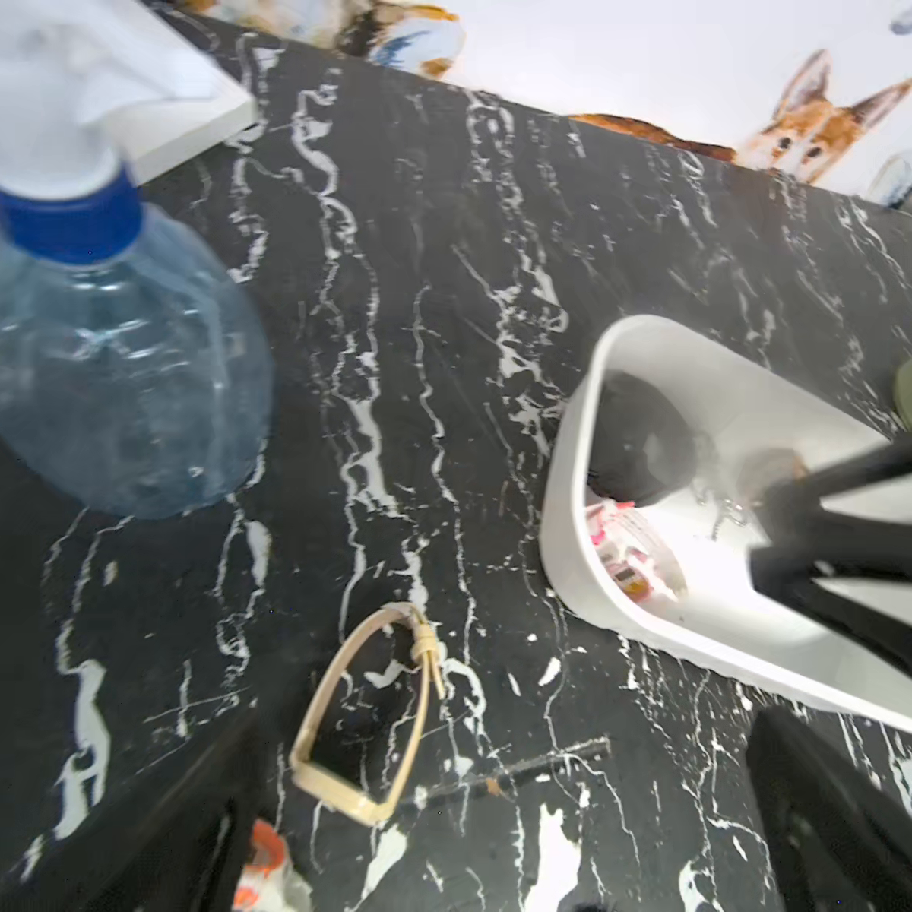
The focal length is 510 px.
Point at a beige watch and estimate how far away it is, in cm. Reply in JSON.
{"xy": [315, 780], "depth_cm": 17.7}
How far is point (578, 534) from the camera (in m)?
0.215
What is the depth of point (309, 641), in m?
0.219
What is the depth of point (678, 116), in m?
0.500
